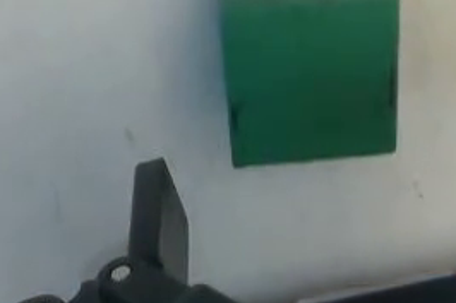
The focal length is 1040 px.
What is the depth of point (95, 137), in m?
0.358
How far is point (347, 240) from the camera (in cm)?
38.4
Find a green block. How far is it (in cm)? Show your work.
Location: (309, 7)
Edges: (223, 57), (398, 41)
Size in the image = √((398 − 223)² + (57 − 41)²) = 176 px
Actual size ≈ 4.9 cm
Depth = focal length × actual size / size in the image = 1040 × 4.9 / 176 = 29.0 cm
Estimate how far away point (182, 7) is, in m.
0.332
